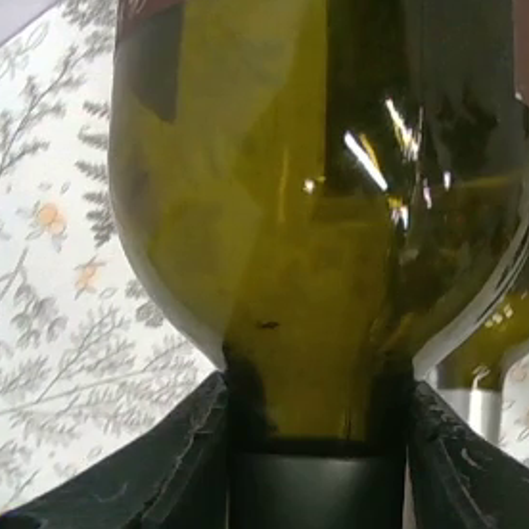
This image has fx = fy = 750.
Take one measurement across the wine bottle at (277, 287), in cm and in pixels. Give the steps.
True size ≈ 5.8 cm
Opposite edges: (148, 287), (499, 287)
Apparent size = 499 - 148 = 351 px
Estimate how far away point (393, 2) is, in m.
0.106
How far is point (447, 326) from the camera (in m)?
0.121
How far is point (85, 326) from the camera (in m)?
0.426
